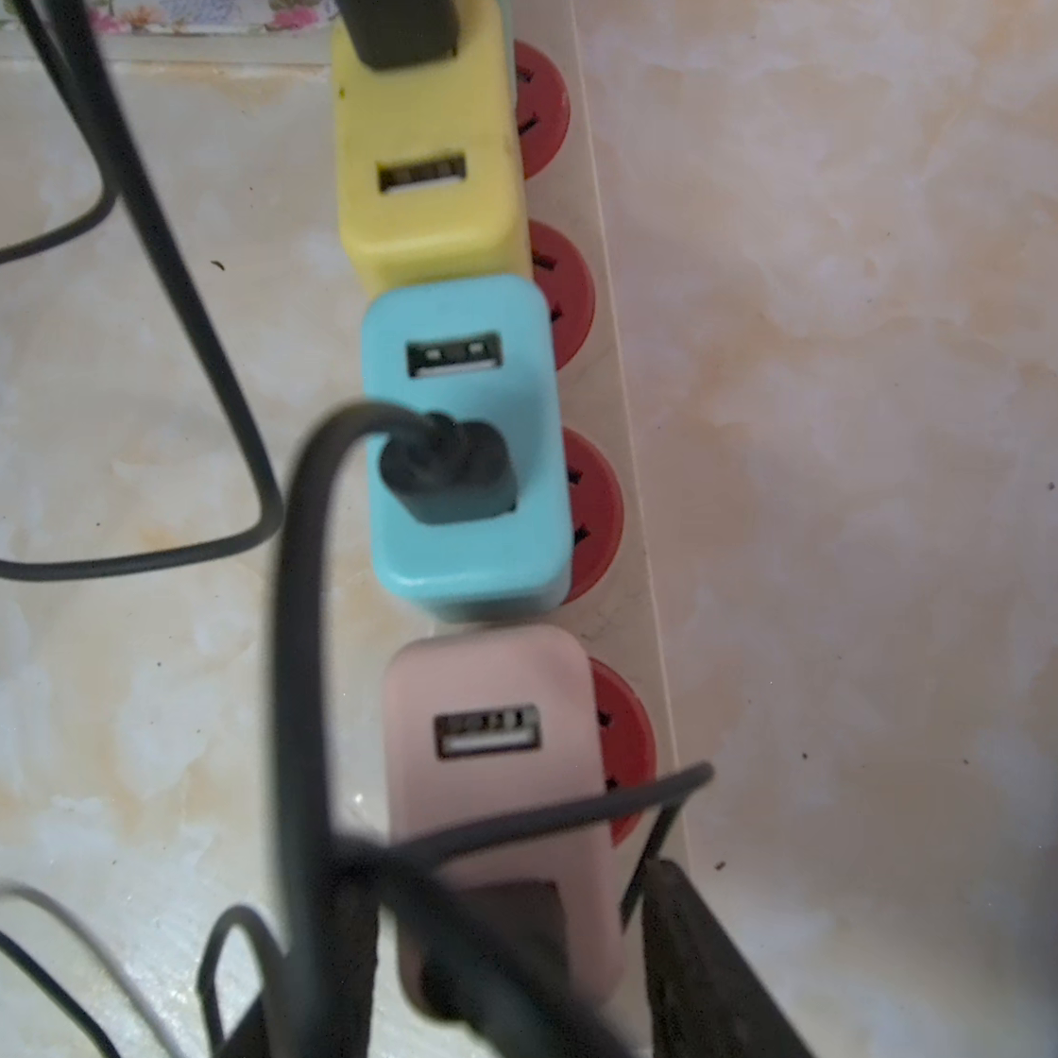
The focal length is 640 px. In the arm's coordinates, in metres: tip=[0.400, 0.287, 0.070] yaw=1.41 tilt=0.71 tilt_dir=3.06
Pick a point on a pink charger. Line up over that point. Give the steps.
Pink charger: pixel (490, 784)
Going straight down, the gripper lands at: (527, 838)
Offset right in the image ≈ -0.001 m
Offset up in the image ≈ 0.018 m
Image right, in the arm's axes = (cos(yaw), sin(yaw)) = (cos(1.41), sin(1.41)) = (0.160, 0.987)
Image up, in the arm's axes = (-sin(yaw), cos(yaw)) = (-0.987, 0.160)
Move = offset right × image right + offset up × image up = -0.001 × (0.160, 0.987) + 0.018 × (-0.987, 0.160) = (-0.018, 0.002) m
Target = tip + move = (0.400, 0.287) + (-0.018, 0.002) = (0.382, 0.289) m
Length of the move = √((-0.018)² + 0.002²) = 0.018 m
Lined up before moving (within 0.02 m)? 0.018 < 0.02, so yes
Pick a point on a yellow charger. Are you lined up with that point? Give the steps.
Yellow charger: pixel (430, 226)
Going straight down, the gripper lands at: (527, 838)
Offset right in the image ≈ -0.010 m
Offset up in the image ≈ 0.088 m
Image right, in the arm's axes = (cos(yaw), sin(yaw)) = (cos(1.41), sin(1.41)) = (0.160, 0.987)
Image up, in the arm's axes = (-sin(yaw), cos(yaw)) = (-0.987, 0.160)
Move = offset right × image right + offset up × image up = -0.010 × (0.160, 0.987) + 0.088 × (-0.987, 0.160) = (-0.088, 0.004) m
Target = tip + move = (0.400, 0.287) + (-0.088, 0.004) = (0.312, 0.291) m
Length of the move = √((-0.088)² + 0.004²) = 0.088 m
Lined up (within 0.02 m)? 0.088 ≥ 0.02, so no
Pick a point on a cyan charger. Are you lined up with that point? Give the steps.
Cyan charger: pixel (468, 559)
Going straight down, the gripper lands at: (527, 838)
Offset right in the image ≈ -0.004 m
Offset up in the image ≈ 0.043 m
Image right, in the arm's axes = (cos(yaw), sin(yaw)) = (cos(1.41), sin(1.41)) = (0.160, 0.987)
Image up, in the arm's axes = (-sin(yaw), cos(yaw)) = (-0.987, 0.160)
Move = offset right × image right + offset up × image up = -0.004 × (0.160, 0.987) + 0.043 × (-0.987, 0.160) = (-0.043, 0.003) m
Target = tip + move = (0.400, 0.287) + (-0.043, 0.003) = (0.357, 0.290) m
Length of the move = √((-0.043)² + 0.003²) = 0.043 m
Lined up (within 0.02 m)? 0.043 ≥ 0.02, so no
